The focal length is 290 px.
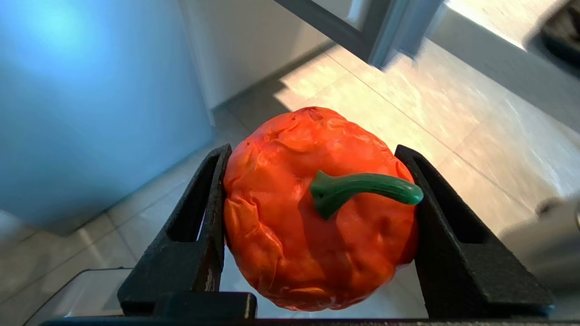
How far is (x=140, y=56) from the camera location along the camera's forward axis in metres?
0.710

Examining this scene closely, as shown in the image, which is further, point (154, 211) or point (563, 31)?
point (154, 211)

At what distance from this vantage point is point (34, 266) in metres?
0.931

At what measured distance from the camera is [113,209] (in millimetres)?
1027

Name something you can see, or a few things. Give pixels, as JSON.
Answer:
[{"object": "bright red pepper", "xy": [317, 213]}]

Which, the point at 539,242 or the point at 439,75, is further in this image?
the point at 439,75

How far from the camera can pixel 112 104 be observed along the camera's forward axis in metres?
0.746

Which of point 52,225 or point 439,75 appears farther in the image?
point 439,75

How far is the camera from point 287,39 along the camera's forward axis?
3.875 feet

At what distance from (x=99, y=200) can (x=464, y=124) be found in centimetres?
148.1

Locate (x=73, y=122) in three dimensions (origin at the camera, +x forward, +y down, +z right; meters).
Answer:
(0.708, -0.099, -0.525)

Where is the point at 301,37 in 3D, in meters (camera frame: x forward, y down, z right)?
(1.241, -0.536, 0.050)

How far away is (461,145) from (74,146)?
4.544 ft

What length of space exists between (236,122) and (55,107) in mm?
663

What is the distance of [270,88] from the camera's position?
134.9 cm

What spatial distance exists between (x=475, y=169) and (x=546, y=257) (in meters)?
0.402

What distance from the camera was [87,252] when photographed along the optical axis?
0.958m

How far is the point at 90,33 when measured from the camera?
60.2 centimetres
